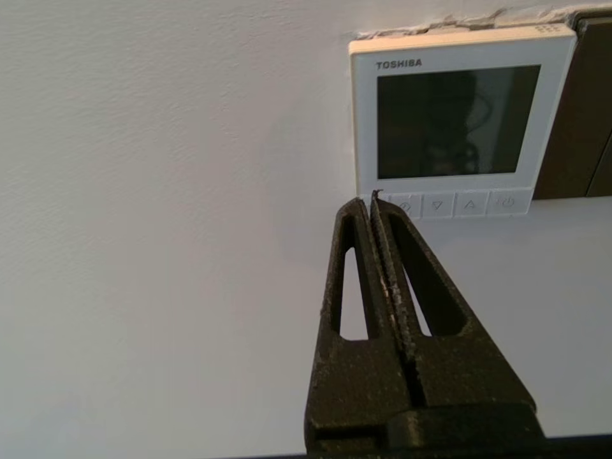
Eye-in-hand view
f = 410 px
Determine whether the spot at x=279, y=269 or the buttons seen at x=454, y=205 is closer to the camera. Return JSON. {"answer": "buttons seen at x=454, y=205"}
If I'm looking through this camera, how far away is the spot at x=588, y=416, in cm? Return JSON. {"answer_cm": 34.1}
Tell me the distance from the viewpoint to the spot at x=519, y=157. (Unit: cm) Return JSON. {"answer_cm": 19.1}
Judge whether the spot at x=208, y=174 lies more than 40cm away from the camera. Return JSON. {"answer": false}
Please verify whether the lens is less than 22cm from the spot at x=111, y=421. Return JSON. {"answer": false}
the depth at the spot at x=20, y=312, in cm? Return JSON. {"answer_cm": 29.3}
